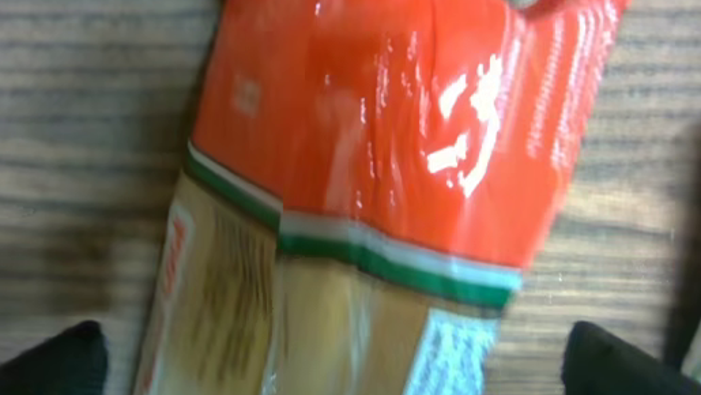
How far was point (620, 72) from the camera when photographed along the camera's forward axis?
12.7 centimetres

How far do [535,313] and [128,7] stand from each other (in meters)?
0.14

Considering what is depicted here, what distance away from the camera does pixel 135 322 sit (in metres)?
0.11

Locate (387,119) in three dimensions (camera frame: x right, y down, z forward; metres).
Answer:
(0.006, -0.014, 0.077)

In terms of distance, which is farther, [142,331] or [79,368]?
[142,331]

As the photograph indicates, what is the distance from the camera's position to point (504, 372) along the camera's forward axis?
0.14m

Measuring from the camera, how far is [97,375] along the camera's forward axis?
9.2 centimetres

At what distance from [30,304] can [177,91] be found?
2.52 inches

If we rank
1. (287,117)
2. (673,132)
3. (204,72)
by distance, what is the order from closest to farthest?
(287,117), (204,72), (673,132)

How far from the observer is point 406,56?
0.252 feet

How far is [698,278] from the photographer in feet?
0.48

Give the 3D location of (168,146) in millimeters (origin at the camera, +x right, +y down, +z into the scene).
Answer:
(-44, -12, 105)

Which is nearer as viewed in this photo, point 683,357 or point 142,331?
point 142,331

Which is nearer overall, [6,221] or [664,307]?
[6,221]

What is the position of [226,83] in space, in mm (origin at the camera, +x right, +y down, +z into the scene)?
(-25, -23, 89)

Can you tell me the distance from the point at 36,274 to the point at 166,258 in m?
0.03

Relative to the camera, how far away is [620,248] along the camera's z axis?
0.14 metres

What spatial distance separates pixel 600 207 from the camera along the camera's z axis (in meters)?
0.13

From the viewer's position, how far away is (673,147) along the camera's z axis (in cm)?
13.5

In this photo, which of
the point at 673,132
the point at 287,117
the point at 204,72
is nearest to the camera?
the point at 287,117

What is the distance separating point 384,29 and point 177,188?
0.06m

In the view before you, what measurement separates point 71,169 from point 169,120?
2.6 centimetres
